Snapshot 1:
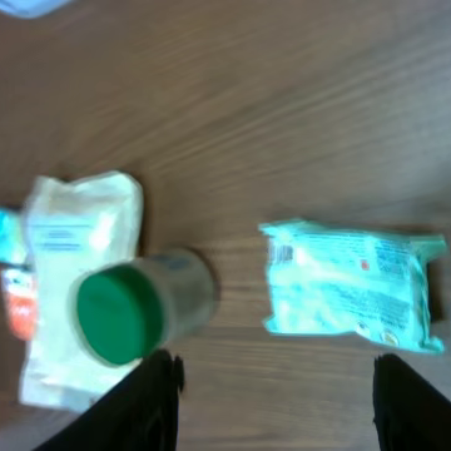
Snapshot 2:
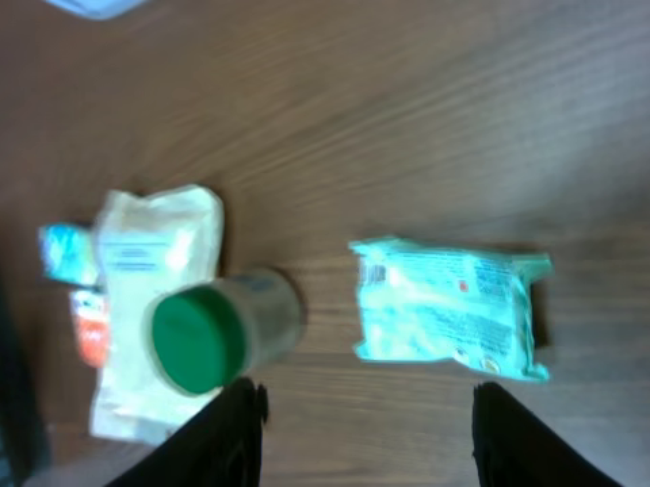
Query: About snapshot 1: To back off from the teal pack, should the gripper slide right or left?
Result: Left
